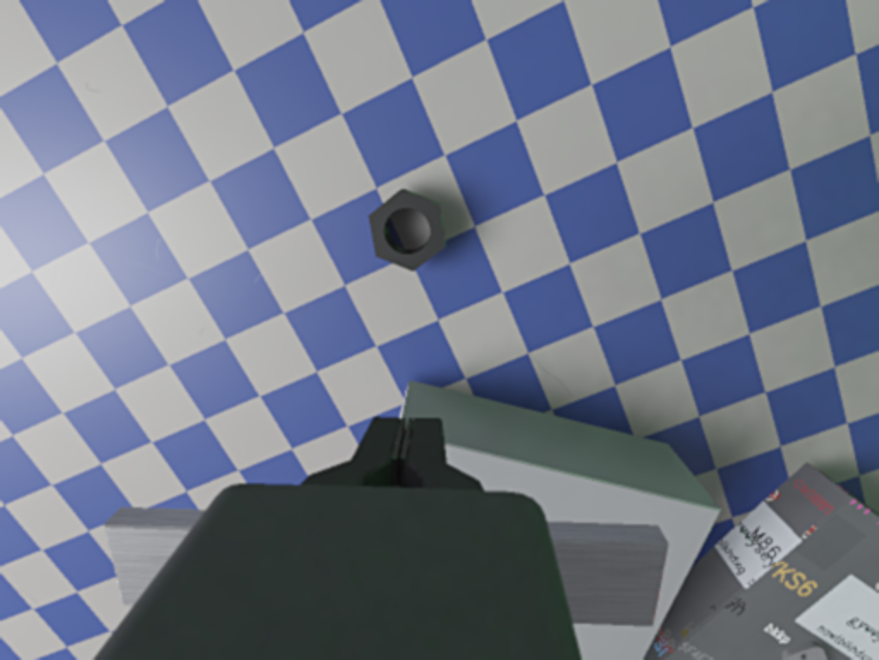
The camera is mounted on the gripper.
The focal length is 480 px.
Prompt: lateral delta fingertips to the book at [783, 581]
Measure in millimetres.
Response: Right: 187 mm

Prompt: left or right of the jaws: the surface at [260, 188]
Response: Left

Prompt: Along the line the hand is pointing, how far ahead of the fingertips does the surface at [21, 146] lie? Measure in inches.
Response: 4.4 in

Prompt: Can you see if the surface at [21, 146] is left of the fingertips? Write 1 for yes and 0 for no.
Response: 1

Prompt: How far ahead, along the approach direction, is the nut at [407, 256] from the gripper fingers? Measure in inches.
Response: 3.8 in

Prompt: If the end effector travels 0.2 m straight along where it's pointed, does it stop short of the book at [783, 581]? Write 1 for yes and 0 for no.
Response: 0

